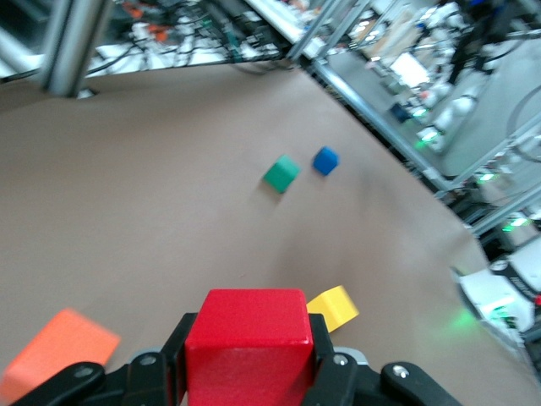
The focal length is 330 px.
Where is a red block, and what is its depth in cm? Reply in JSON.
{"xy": [248, 342], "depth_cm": 12.7}
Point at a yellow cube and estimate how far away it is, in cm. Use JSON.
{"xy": [333, 304], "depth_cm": 46.2}
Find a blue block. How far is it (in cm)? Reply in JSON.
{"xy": [325, 160], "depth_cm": 82.4}
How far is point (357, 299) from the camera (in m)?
0.591
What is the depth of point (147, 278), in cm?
36.2
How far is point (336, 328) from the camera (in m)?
0.504
